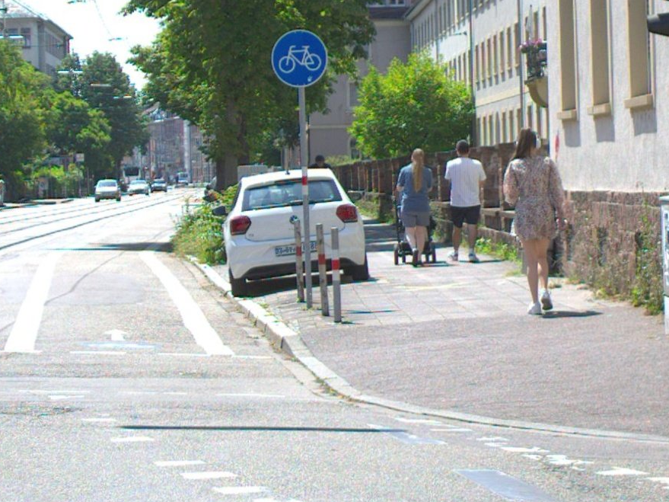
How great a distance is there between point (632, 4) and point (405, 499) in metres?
14.7

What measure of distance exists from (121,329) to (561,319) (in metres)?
4.63

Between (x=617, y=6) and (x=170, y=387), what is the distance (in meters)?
10.2

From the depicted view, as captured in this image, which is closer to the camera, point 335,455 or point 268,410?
point 335,455

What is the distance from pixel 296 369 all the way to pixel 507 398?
3.66 m

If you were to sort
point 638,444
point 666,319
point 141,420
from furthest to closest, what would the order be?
point 666,319 > point 141,420 > point 638,444

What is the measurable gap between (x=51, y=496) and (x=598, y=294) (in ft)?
48.7

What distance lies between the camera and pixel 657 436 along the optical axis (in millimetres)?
15497

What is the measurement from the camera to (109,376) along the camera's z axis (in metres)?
19.6

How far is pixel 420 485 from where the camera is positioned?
12.5m

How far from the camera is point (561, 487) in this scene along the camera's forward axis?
1258 cm

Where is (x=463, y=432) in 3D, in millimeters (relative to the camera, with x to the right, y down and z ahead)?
(769, 1072, 15580)

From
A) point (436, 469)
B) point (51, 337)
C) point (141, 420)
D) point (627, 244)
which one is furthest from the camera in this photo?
point (627, 244)

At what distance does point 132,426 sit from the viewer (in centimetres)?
1573

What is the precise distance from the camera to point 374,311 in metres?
26.0

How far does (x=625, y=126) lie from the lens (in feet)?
88.3

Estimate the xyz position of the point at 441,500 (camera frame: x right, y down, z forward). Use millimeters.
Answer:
(485, 1119, 11854)

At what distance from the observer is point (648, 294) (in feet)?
82.2

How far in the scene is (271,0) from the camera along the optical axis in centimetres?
4871

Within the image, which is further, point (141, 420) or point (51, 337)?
point (51, 337)

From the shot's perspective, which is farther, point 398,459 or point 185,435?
point 185,435

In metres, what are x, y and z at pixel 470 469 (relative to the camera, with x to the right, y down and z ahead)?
(0.69, 1.10, 13.32)

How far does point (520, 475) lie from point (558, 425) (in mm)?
3462
